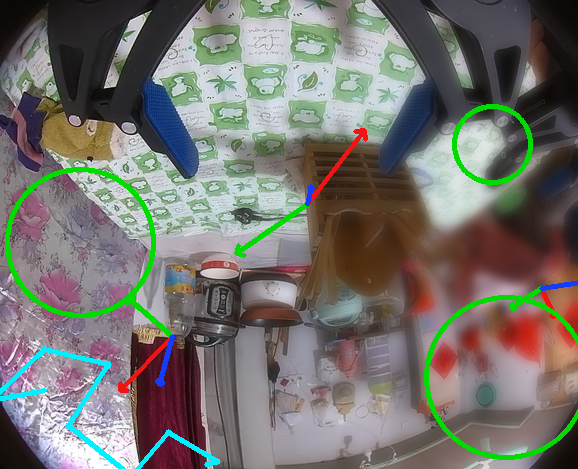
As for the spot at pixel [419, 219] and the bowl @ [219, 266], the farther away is the bowl @ [219, 266].
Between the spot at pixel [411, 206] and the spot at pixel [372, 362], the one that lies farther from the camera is the spot at pixel [372, 362].
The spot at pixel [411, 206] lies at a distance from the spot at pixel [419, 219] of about 0.02 metres.
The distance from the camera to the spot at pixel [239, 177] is 0.33 metres.
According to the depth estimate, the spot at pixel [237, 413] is 1.64 metres from the camera.
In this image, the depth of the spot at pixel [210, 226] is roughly 0.47 metres.
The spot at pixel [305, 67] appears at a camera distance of 0.17 metres.
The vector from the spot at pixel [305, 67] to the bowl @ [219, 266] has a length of 0.54 metres.
